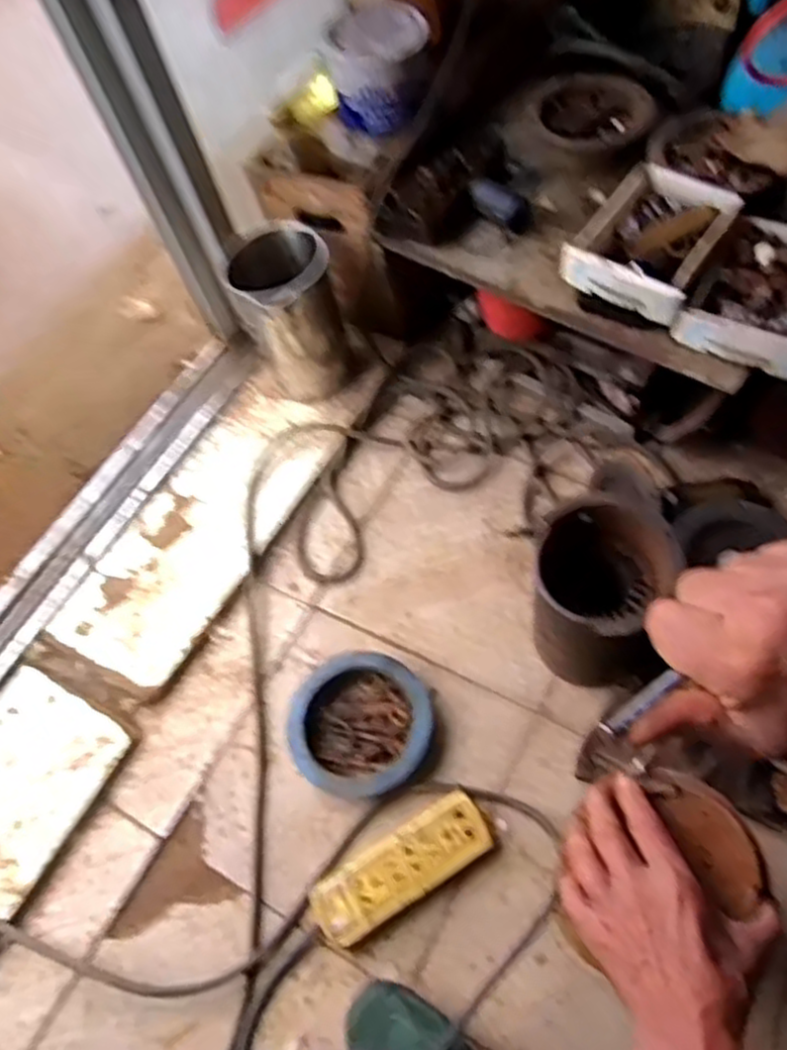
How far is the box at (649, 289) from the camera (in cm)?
79.0
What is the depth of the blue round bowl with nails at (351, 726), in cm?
85.8
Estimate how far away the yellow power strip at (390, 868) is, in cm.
75.3
